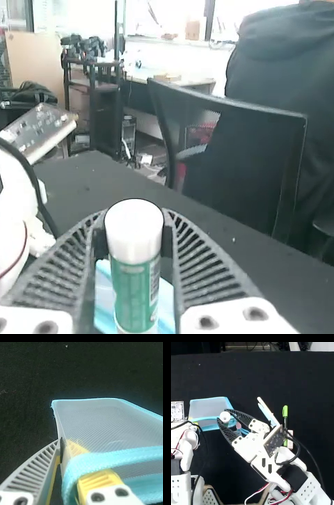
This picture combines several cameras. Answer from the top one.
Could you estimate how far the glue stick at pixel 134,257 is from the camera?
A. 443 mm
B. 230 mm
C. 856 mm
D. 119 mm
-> D.
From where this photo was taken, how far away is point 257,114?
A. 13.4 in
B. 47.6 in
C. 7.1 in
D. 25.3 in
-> D.
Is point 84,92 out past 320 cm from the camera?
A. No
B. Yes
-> A.
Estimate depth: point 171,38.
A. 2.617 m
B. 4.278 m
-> A.
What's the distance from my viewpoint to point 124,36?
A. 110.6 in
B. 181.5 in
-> A.
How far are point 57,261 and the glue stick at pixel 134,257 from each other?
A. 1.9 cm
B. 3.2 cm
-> B.
